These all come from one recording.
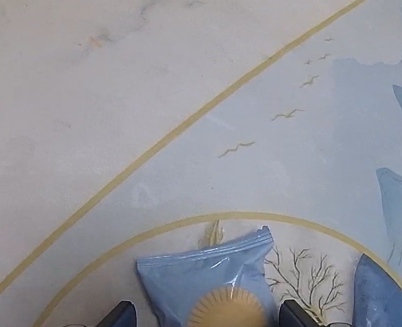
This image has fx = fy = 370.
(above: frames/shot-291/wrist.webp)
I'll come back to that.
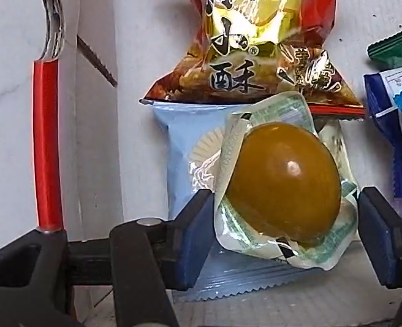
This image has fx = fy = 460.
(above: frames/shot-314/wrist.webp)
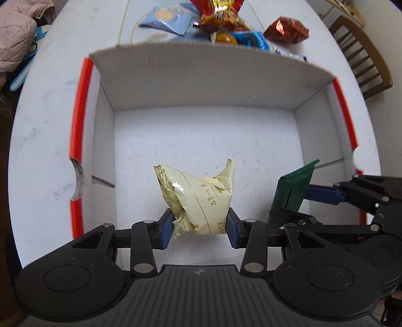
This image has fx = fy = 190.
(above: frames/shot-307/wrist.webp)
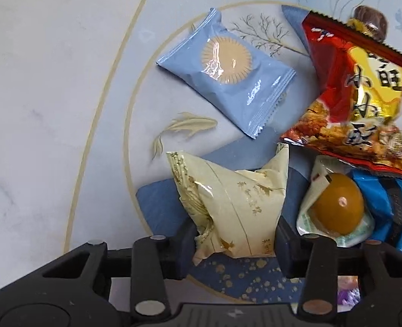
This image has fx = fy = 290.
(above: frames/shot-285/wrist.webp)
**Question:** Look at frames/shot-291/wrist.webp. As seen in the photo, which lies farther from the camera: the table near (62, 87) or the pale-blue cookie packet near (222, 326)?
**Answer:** The table.

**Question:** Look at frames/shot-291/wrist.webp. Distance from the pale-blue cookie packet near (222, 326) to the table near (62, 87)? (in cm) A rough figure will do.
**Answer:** 15 cm.

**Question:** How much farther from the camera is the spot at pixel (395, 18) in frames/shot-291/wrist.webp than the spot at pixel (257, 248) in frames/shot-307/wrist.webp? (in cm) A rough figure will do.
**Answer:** 18 cm.

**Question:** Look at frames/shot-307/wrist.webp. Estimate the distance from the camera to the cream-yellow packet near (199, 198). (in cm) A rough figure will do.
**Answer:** 12 cm.

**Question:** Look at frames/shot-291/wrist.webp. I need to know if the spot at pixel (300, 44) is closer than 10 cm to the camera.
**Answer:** No.

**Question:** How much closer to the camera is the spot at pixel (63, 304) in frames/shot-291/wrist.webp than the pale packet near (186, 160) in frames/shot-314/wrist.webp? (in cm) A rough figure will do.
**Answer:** 4 cm.

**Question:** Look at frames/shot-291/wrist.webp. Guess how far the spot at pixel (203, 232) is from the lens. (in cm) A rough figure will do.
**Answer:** 18 cm.

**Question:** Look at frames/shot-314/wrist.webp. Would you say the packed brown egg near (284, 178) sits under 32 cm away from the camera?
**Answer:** Yes.

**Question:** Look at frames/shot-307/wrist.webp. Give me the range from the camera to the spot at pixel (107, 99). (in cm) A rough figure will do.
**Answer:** 19 cm.

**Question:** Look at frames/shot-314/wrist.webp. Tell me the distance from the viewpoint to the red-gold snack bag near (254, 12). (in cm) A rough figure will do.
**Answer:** 18 cm.

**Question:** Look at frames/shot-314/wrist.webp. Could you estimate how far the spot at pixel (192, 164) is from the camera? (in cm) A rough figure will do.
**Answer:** 19 cm.

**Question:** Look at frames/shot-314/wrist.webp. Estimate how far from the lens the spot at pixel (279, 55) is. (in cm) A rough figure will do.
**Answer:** 18 cm.

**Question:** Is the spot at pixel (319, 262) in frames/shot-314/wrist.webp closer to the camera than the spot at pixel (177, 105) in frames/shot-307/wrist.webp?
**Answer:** Yes.

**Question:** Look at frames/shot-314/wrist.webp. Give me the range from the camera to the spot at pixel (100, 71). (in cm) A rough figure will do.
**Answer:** 22 cm.

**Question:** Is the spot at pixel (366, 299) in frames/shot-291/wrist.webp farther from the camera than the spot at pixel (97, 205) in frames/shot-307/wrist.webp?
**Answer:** Yes.

